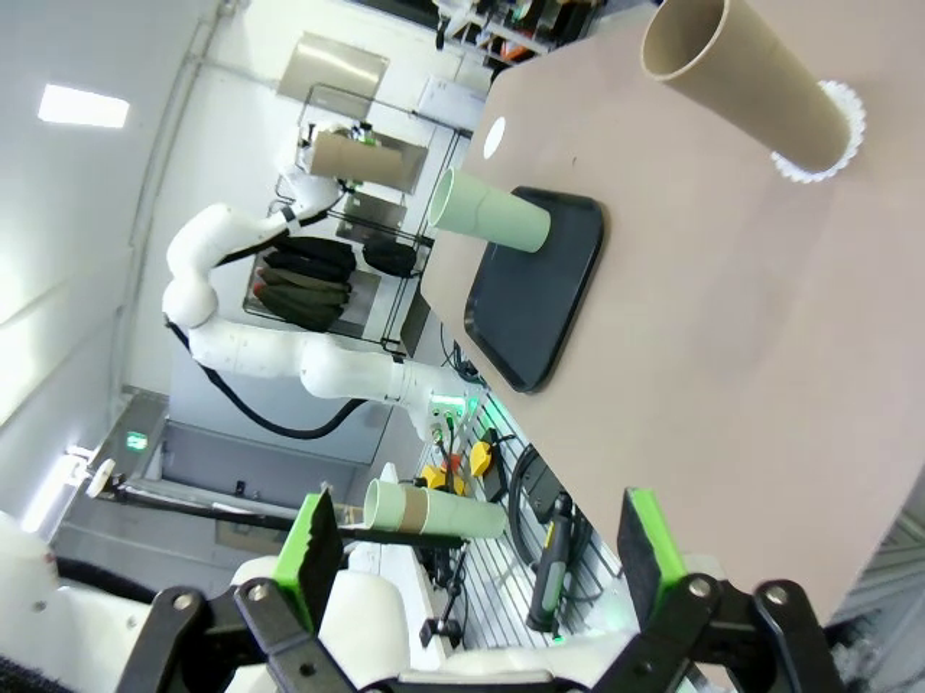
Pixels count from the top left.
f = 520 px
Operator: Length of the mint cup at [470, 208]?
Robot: 173 millimeters
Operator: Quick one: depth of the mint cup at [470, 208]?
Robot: 669 millimeters
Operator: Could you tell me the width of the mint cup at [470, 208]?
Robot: 70 millimeters
